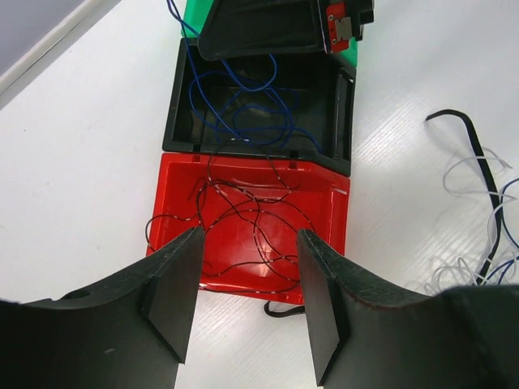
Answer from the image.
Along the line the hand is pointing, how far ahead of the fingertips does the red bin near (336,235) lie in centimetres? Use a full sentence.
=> In the gripper's forward direction, the gap from the tips to the red bin near (336,235) measures 8.2 centimeters.
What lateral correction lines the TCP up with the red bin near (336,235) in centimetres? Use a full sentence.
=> I need to move sideways to line up with the red bin near (336,235), and the move is 7.8 centimeters right.
